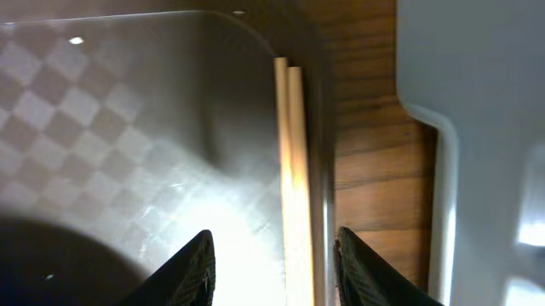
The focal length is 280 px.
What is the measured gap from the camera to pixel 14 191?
11.6cm

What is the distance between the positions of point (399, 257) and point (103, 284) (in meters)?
0.150

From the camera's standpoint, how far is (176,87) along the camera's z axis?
0.358ft

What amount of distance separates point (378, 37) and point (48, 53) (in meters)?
0.127

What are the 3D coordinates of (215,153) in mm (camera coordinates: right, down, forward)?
(-24, 1, 119)

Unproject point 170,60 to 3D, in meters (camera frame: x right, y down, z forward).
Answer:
(-0.038, -0.035, 0.106)

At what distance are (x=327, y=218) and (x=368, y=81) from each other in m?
0.065

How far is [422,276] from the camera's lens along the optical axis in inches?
5.88

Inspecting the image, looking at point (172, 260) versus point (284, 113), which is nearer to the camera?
point (172, 260)

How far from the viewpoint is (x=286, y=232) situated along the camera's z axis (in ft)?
0.435

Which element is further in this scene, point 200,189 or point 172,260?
point 200,189

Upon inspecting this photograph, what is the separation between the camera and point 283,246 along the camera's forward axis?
0.135m

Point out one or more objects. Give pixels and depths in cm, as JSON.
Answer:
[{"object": "chopsticks", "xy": [293, 161], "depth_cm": 12.0}]

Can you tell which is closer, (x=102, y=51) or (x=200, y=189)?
(x=102, y=51)

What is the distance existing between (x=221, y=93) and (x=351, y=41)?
5.6 centimetres

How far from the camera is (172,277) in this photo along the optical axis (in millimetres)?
63

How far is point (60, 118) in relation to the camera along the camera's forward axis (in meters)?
0.109

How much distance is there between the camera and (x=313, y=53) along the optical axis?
0.110 meters
